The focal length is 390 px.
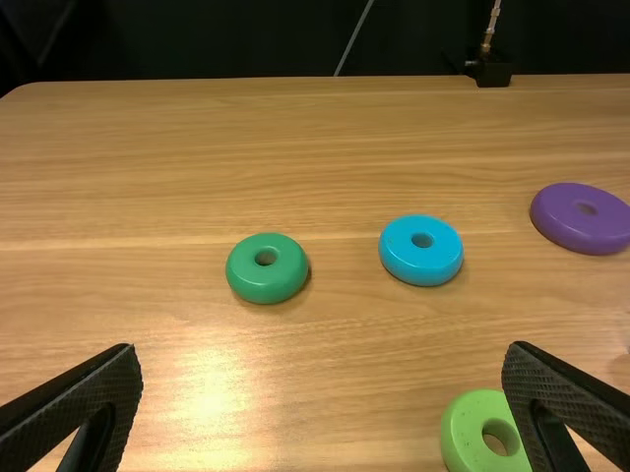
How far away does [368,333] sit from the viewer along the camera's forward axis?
0.808 ft

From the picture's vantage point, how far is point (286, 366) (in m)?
0.229

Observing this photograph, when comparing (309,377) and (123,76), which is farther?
(123,76)

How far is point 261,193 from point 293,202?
0.034 meters

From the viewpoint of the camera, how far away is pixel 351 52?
59.7cm

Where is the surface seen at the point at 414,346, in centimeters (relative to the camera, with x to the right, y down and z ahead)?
(6.0, 7.0, 23.9)

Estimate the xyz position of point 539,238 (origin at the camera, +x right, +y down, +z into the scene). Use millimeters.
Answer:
(181, 4, 313)

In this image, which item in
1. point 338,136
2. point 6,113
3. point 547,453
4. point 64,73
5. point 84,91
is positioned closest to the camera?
point 547,453

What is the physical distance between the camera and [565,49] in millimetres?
663

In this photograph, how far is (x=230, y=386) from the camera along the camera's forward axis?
22.0 cm

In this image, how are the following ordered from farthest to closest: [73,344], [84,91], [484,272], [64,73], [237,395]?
[64,73] > [84,91] > [484,272] > [73,344] > [237,395]

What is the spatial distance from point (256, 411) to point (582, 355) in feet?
0.651

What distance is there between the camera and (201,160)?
40.0 centimetres

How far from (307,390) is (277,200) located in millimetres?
181

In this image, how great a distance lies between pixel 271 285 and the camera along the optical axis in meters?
0.253

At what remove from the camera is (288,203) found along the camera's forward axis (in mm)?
348

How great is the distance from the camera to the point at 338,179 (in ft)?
1.229

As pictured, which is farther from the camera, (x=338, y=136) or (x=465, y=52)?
(x=465, y=52)

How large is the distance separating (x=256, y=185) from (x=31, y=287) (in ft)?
0.637

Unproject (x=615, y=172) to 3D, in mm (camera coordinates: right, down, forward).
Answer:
(302, -63, 387)

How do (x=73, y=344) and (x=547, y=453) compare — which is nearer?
(x=547, y=453)

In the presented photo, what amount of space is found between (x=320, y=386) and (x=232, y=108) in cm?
38.4

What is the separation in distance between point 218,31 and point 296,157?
29.8 centimetres
